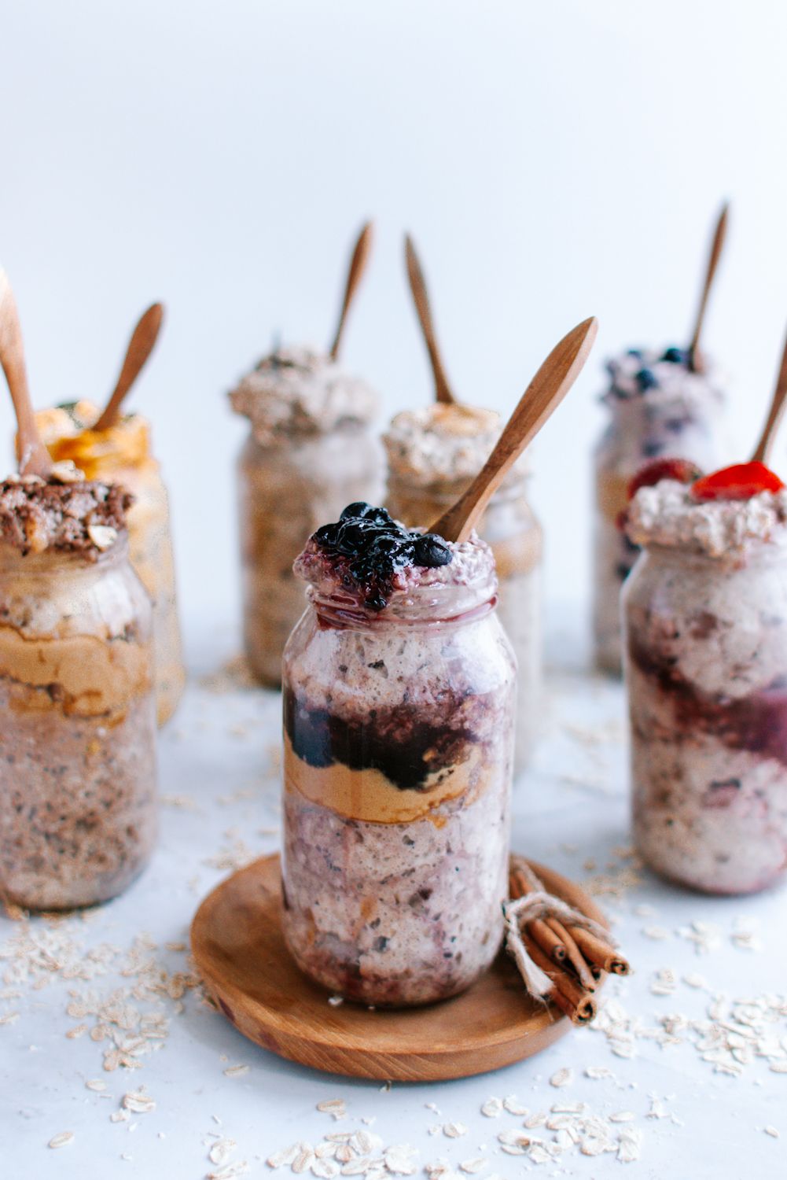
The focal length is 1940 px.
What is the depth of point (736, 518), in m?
0.644
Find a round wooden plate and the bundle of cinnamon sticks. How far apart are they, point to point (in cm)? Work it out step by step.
Round wooden plate: at (358, 1029), depth ≈ 59.2 cm
Bundle of cinnamon sticks: at (567, 955), depth ≈ 60.9 cm
Gap in the image plane ≈ 6.8 cm
Depth gap = 60.9 − 59.2 = 1.7 cm
Total distance = √(gap in the image plane² + depth gap²) = √(6.8² + 1.7²) = 7.0 cm
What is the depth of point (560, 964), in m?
0.611
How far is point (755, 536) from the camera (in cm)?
64.4
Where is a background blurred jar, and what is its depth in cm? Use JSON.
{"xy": [296, 481], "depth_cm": 84.4}
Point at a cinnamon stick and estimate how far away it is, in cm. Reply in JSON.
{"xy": [562, 986], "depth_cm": 60.1}
